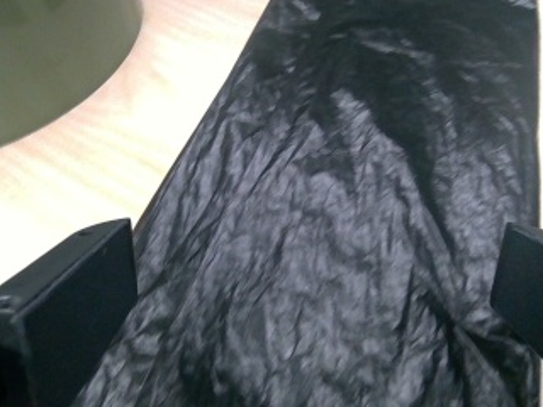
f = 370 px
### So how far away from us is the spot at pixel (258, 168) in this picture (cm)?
about 14.0 centimeters

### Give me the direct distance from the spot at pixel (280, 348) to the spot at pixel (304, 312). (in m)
about 0.013 meters

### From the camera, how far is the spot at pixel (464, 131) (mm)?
about 146 millimeters

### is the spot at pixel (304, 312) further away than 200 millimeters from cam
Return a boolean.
false

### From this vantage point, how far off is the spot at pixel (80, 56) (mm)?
about 154 millimeters

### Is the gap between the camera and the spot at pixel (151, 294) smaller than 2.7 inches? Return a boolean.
false

